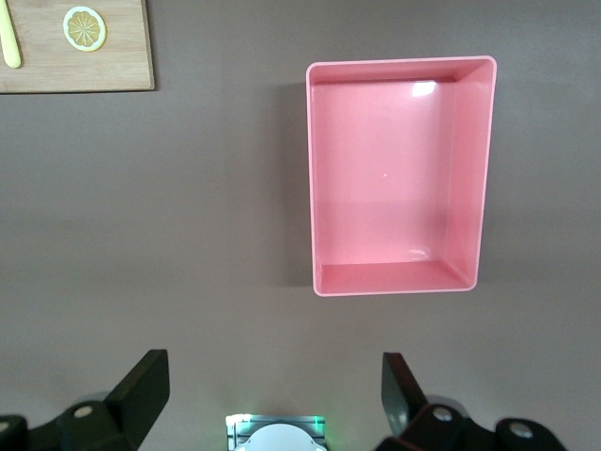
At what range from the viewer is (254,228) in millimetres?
614

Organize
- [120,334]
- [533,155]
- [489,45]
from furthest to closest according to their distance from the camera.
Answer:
[120,334] > [533,155] > [489,45]

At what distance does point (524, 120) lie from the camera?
0.567m

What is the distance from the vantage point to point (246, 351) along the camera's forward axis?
0.676 meters

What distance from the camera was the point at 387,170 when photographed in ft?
1.930

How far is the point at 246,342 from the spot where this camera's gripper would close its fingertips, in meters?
0.539

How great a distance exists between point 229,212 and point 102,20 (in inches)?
13.10

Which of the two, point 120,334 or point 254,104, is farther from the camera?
point 120,334

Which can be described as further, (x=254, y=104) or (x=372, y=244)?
(x=372, y=244)

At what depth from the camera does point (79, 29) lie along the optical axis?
1.711ft

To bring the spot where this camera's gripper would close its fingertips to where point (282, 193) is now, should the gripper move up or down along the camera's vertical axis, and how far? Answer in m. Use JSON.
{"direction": "up", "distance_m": 0.115}

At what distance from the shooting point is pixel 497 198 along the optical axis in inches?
23.61

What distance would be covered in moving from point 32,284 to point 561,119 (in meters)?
0.931

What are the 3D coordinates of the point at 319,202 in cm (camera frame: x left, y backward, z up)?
(-2.8, -60.1, 4.0)

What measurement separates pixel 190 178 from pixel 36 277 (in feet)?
1.107

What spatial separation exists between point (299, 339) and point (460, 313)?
0.976 ft

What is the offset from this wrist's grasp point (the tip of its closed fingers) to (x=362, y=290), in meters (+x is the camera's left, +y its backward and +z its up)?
(-0.099, -0.374, -0.035)

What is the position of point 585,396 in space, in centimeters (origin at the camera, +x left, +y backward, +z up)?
(-55.0, -70.2, -33.1)

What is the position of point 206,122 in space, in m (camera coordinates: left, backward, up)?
(0.152, -0.569, 0.164)

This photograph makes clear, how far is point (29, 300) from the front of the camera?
0.648 metres

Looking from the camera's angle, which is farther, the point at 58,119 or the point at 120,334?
the point at 120,334

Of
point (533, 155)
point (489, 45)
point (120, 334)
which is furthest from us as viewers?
point (120, 334)

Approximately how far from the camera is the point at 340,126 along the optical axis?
57.0cm

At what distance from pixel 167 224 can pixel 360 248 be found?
0.329m

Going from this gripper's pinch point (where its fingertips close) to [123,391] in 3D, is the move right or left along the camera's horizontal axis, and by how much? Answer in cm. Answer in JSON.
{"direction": "left", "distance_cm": 4.7}

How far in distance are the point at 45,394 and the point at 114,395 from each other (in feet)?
2.571

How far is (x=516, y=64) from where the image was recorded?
0.546 meters
